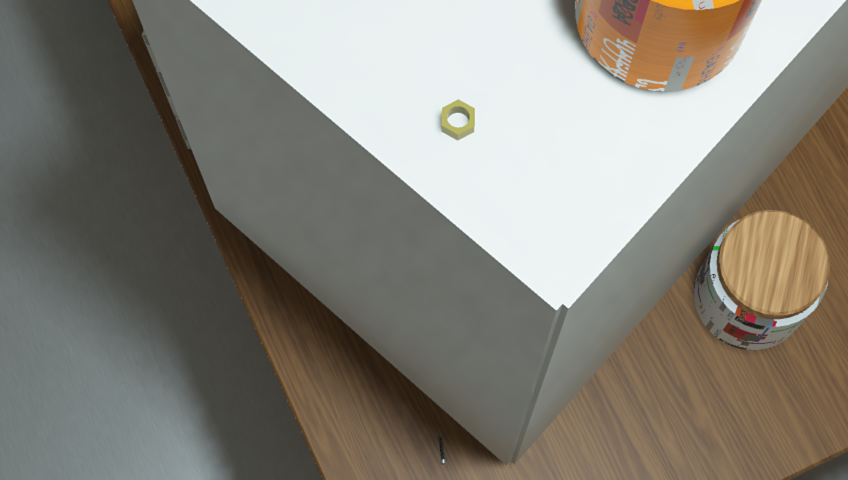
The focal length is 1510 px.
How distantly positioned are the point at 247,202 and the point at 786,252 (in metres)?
0.384

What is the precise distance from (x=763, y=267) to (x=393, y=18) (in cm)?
42.6

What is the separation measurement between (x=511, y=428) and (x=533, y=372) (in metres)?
0.173

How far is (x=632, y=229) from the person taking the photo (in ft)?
2.355

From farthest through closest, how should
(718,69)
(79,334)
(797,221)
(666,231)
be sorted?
(79,334), (797,221), (666,231), (718,69)

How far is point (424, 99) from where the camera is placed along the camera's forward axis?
738 millimetres

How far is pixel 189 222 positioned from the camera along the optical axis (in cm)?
182.6

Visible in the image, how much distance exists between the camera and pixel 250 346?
1778mm

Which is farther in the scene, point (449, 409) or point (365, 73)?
point (449, 409)

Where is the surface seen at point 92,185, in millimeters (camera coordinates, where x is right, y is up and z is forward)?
(-405, 67, 1840)

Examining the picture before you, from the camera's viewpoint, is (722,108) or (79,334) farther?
(79,334)

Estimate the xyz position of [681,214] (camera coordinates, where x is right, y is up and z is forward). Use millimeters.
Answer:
(142, 14, 833)

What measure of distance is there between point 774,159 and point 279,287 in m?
0.386

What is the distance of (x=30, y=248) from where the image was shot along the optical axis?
1.815 m

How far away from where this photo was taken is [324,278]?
1.072 meters

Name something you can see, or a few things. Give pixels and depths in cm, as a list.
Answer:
- jar (762, 279): 106.4 cm

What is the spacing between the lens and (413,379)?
44.29 inches

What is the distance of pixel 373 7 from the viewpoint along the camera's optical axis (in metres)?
0.754
